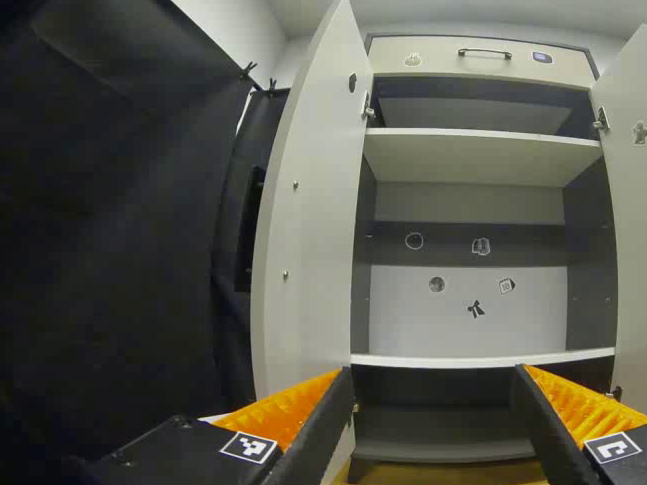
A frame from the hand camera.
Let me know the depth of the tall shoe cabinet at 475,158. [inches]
Around 21.9 in

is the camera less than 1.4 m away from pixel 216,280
Yes

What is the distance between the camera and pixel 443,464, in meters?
Around 0.358 m

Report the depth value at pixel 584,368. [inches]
Around 15.9 in

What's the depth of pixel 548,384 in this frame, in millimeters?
Around 100 mm

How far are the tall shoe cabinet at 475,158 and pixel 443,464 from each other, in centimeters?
Around 63.5 cm

